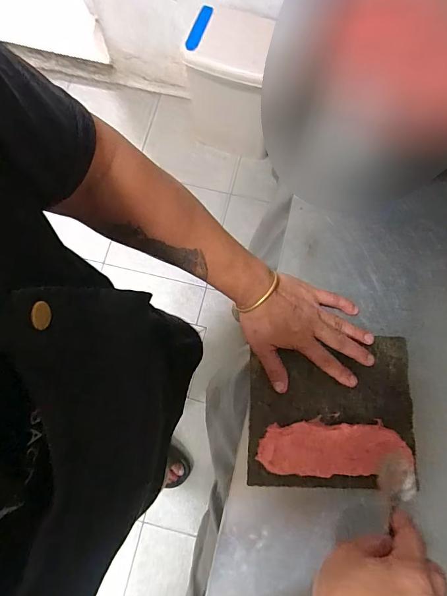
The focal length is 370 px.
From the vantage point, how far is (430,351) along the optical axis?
0.483 m

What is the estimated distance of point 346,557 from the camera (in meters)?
0.294

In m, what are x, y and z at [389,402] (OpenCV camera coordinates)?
(0.209, 0.131, 0.462)

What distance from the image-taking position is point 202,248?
0.393m

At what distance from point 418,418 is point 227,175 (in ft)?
4.133

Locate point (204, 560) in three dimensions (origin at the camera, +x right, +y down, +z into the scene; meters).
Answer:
(-0.037, 0.513, 0.718)

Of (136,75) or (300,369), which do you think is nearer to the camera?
(300,369)

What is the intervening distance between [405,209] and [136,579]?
1.245m

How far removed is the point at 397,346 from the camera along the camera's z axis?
0.477 meters

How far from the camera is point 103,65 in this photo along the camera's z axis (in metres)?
1.462

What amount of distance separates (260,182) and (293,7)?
53.7cm

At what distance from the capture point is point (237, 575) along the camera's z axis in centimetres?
41.3

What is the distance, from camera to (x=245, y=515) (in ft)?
1.422

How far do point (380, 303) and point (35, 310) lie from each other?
17.20 inches

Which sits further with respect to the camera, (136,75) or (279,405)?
(136,75)

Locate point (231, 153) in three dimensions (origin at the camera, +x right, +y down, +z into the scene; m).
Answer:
(0.034, -0.596, 1.513)

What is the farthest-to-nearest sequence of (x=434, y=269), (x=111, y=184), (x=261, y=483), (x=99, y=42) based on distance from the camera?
(x=99, y=42) → (x=434, y=269) → (x=261, y=483) → (x=111, y=184)

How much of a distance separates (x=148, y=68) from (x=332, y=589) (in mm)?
1622

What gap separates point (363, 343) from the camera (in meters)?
0.472

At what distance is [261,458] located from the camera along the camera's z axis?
438 mm

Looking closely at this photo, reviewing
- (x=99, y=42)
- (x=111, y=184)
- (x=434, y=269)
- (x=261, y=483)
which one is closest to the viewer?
(x=111, y=184)

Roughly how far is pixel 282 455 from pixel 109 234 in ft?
1.048

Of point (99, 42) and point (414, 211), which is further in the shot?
point (99, 42)
